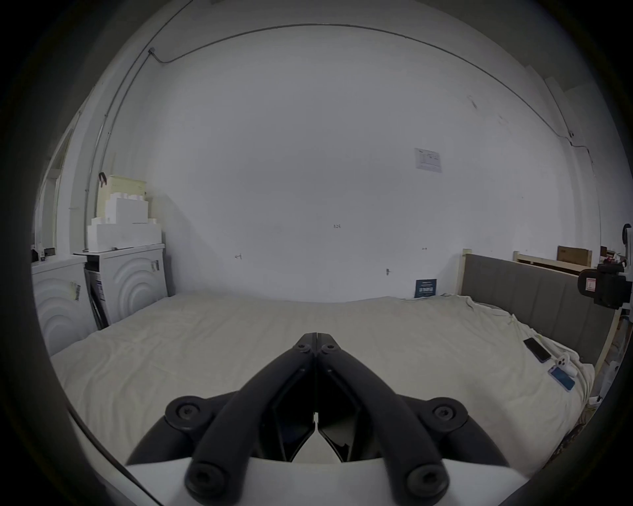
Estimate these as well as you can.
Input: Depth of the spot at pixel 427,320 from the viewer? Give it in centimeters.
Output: Approximately 79 cm.
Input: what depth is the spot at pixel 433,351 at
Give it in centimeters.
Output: I'd say 53 cm.
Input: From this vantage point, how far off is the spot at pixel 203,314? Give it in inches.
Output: About 32 in from the camera.
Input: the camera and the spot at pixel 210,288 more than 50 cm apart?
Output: Yes.
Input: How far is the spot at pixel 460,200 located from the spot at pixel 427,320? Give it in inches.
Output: Straight line: 38 in.
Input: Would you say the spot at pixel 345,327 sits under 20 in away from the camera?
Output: No.
